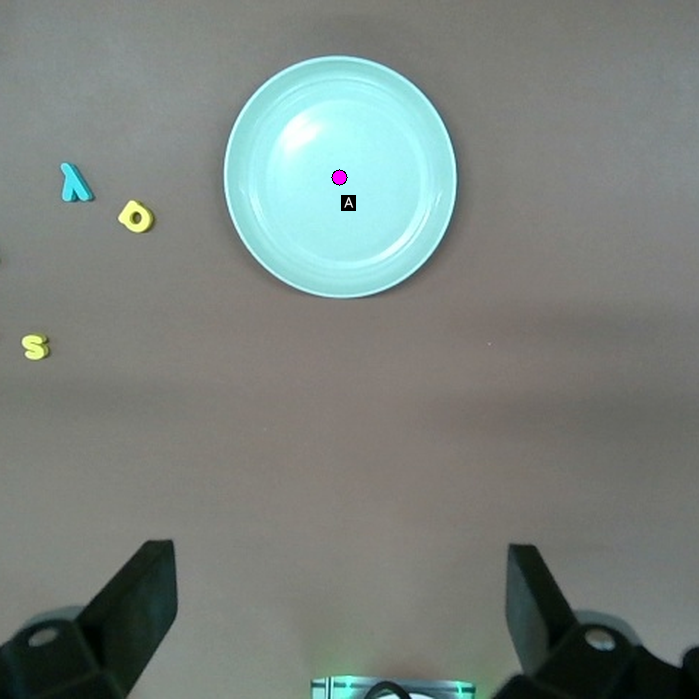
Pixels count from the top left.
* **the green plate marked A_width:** 20.1cm
